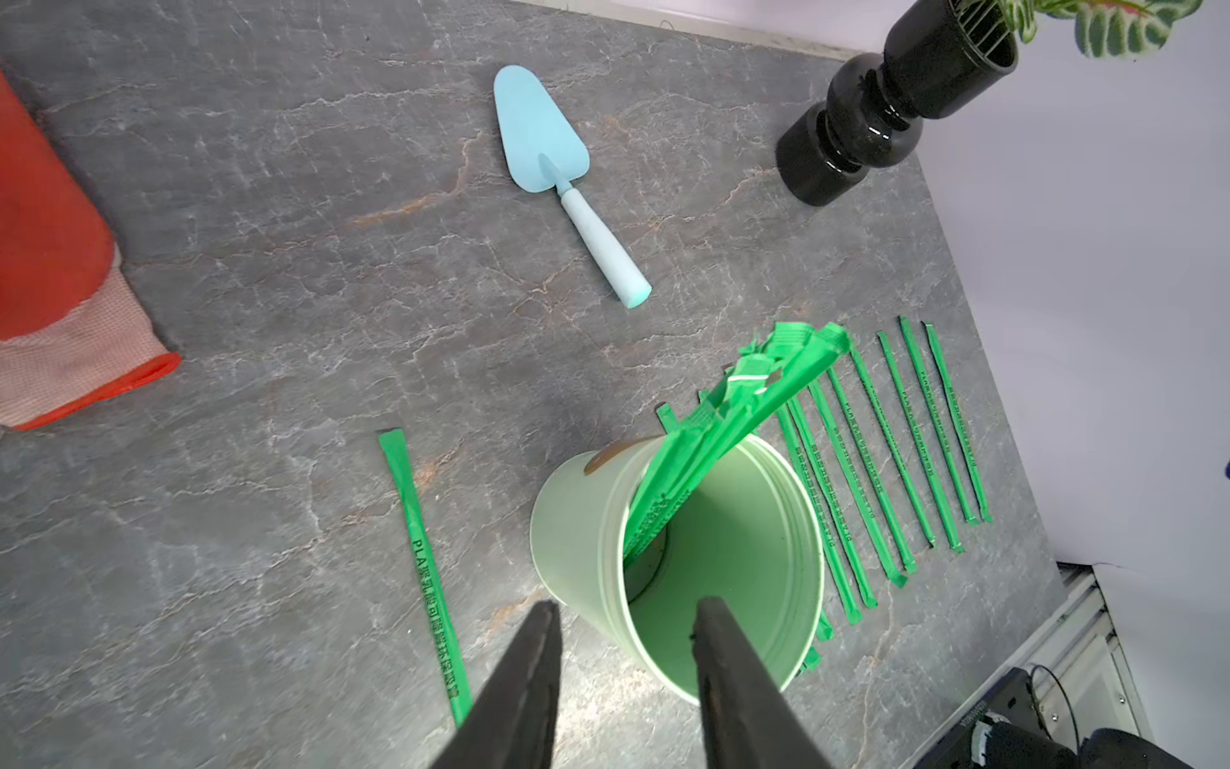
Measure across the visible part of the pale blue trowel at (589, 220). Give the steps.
True span ≈ 19.8 cm
Edge pixels: (494, 84), (644, 299)
Span in the image = √((644 - 494)² + (299 - 84)²) = 262 px
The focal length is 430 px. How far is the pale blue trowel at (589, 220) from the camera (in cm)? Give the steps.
Distance = focal length × true span / span in the image = 430 × 19.8 / 262 = 32.5 cm
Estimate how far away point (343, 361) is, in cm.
27.6
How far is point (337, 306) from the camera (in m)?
0.281
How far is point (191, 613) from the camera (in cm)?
22.5
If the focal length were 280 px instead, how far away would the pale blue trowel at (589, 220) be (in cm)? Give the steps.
Distance = focal length × true span / span in the image = 280 × 19.8 / 262 = 21.2 cm
